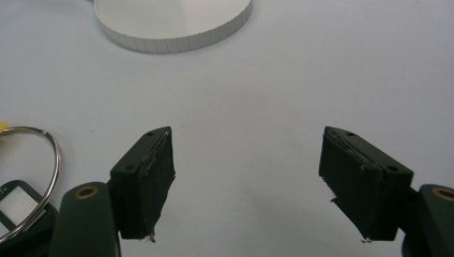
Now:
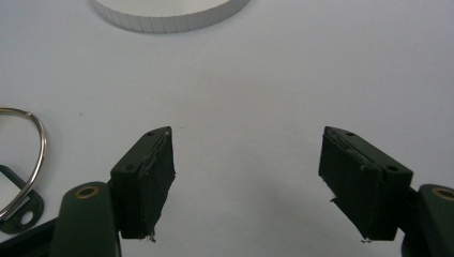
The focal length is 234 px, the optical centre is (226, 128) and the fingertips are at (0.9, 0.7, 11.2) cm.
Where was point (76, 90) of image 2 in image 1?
[87, 109]
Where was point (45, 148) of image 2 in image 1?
[59, 163]
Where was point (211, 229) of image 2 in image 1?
[212, 237]
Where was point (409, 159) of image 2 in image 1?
[408, 163]
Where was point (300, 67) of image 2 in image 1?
[297, 80]
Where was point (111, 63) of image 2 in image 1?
[119, 83]
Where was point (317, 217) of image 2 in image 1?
[314, 225]
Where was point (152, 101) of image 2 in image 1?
[157, 117]
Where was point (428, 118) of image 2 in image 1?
[426, 124]
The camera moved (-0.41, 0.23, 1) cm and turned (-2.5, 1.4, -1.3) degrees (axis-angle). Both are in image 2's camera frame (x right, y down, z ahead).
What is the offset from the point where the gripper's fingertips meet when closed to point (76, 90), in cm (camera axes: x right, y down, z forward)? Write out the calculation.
Same point in image 1: (87, 109)
Lens distortion: small
Corrected for the turn = (87, 109) rotated by (2.5, -1.4, 1.3) degrees = (79, 95)
Parallax in y = 95 − 90 = 5 px, too small to triangulate
Depth ≈ 17.0 cm
Right of the camera = (x − centre x) × depth ÷ focal length = (76 − 226) × 17.0 ÷ 234 = -10.9 cm
Down from the camera = (y − centre y) × depth ÷ focal length = (90 − 128) × 17.0 ÷ 234 = -2.8 cm
Offset = (right, down, depth) − fingertips = (-10.9, -2.8, 17.0) − (0.9, 0.7, 11.2) = (-11.8, -3.5, 5.8) cm
Between the fingers? no
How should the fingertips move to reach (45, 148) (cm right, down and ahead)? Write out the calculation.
Same point in image 1: (59, 163)
Lens distortion: small
Corrected for the turn = (59, 163) rotated by (2.5, -1.4, 1.3) degrees = (50, 149)
Parallax in x = 50 − 45 = 5 px, too small to triangulate
Depth ≈ 14.3 cm
Right of the camera = (x − centre x) × depth ÷ focal length = (45 − 226) × 14.3 ÷ 234 = -11.1 cm
Down from the camera = (y − centre y) × depth ÷ focal length = (148 − 128) × 14.3 ÷ 234 = 1.2 cm
Offset = (right, down, depth) − fingertips = (-11.1, 1.2, 14.3) − (0.9, 0.7, 11.2) = (-12.0, 0.5, 3.1) cm
Between the fingers? no
